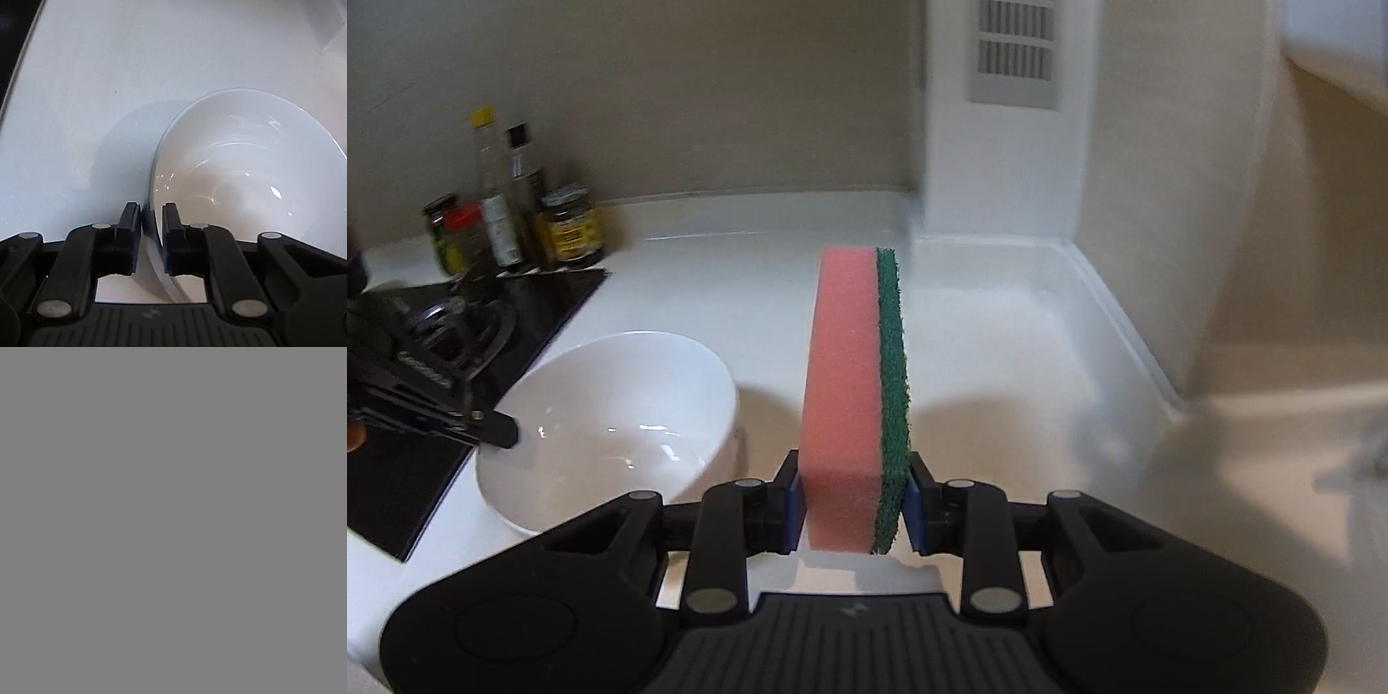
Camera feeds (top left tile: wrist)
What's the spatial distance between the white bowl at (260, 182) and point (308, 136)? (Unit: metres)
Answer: Approximately 0.053 metres.
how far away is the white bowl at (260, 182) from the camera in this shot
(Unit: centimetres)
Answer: I'd say 24.9 centimetres.
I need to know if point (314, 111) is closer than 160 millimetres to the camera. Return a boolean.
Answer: False
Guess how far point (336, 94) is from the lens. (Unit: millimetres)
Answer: Looks like 368 millimetres.
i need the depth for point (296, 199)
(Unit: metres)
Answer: 0.242 metres.
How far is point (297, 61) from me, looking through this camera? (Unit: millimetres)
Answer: 363 millimetres, roughly.
